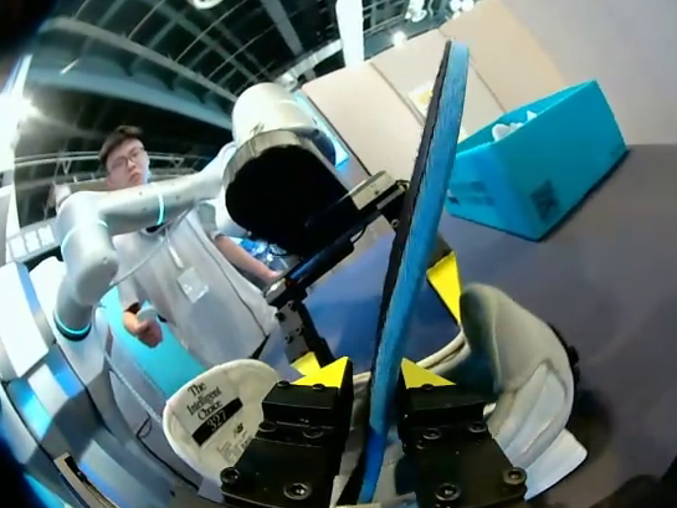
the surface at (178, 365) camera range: 186.3 centimetres
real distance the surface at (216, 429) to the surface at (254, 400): 2.7 centimetres
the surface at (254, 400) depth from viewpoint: 11.7 centimetres
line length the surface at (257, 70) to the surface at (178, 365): 550.0 centimetres
